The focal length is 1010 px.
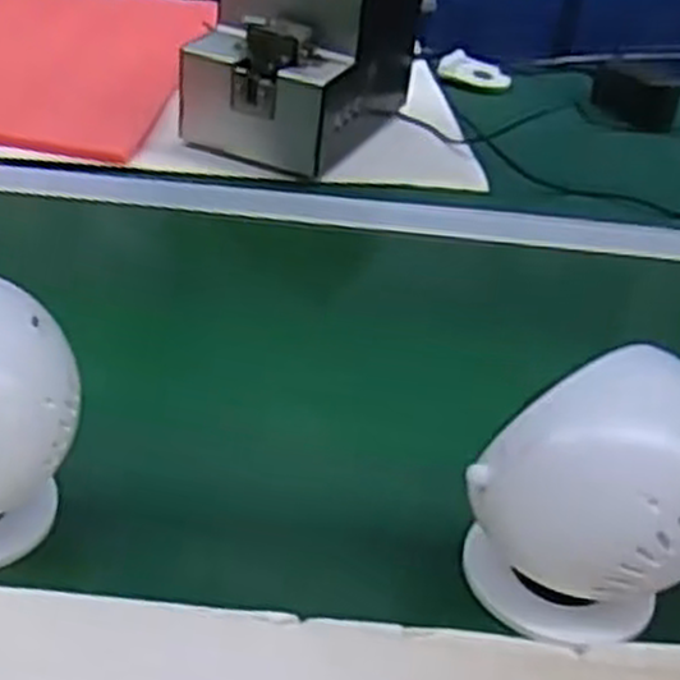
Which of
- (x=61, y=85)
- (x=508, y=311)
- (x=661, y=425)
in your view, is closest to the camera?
(x=661, y=425)

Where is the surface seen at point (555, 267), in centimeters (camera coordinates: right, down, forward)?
(24.6, -8.2, 120.1)

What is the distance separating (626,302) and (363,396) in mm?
329

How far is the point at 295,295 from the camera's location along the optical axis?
128.0 cm

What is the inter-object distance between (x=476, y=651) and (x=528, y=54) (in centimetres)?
87.8

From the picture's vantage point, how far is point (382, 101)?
873 mm

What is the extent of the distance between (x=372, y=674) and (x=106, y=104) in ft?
2.035

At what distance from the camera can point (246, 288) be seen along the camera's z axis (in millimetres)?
1285

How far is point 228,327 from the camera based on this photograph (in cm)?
129.7

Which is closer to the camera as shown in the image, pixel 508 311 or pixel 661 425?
pixel 661 425

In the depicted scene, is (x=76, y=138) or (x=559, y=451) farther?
(x=76, y=138)

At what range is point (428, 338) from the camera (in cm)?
125.2

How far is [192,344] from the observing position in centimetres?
130.1

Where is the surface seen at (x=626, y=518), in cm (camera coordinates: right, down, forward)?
(10.9, 6.9, 39.6)

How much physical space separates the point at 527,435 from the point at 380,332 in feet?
2.817

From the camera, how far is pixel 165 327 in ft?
4.258

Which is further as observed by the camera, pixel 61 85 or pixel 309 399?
pixel 309 399

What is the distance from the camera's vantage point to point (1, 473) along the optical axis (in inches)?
15.80

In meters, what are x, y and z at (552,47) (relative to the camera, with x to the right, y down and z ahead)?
(0.233, -0.322, 1.171)

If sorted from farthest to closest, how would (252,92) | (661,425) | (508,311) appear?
(508,311)
(252,92)
(661,425)

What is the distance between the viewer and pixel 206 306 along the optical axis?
1.291 metres

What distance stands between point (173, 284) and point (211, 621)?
90.4 cm

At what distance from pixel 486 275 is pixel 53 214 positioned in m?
0.520
